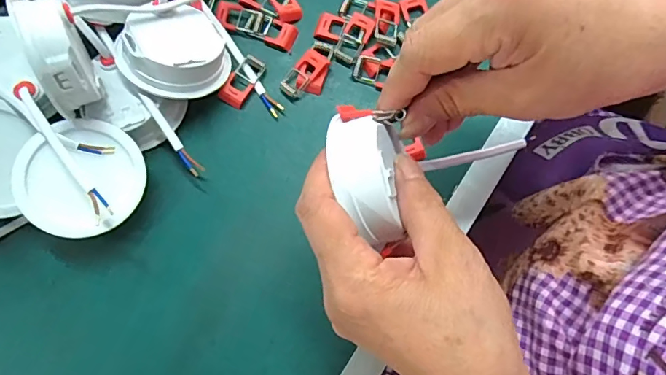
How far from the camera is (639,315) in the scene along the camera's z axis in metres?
0.22

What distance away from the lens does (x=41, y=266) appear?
30.6cm

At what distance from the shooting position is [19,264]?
1.005ft

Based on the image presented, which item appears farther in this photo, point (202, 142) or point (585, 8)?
point (202, 142)

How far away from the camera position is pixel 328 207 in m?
0.20

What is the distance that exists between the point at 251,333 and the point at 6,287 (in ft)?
0.53

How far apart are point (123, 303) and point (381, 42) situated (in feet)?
0.79

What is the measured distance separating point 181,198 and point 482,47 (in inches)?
8.38

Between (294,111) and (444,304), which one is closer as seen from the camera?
(444,304)

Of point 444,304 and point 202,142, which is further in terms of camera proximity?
point 202,142

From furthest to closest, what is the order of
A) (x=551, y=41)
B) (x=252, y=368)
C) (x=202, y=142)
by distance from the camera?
(x=202, y=142) > (x=252, y=368) > (x=551, y=41)

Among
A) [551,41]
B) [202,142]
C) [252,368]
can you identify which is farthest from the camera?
[202,142]

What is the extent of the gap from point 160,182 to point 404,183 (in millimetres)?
175

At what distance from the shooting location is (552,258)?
1.039 ft

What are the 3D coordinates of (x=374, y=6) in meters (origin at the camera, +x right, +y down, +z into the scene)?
(0.029, -0.128, 0.336)

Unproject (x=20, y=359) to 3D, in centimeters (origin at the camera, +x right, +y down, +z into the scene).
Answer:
(-19.2, 10.5, 29.2)

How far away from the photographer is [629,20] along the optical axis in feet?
0.60

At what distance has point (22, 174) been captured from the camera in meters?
0.28

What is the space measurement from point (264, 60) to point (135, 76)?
88 millimetres

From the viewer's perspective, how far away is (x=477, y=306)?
189mm

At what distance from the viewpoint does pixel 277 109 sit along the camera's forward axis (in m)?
0.33

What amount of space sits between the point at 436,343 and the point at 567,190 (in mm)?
221

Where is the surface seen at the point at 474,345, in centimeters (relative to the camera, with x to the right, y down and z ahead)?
(5.5, 6.1, 18.4)
